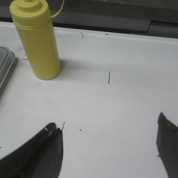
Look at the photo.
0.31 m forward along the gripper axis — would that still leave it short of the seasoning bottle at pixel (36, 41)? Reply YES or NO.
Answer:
NO
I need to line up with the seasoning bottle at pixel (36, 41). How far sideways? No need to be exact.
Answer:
left 12 cm
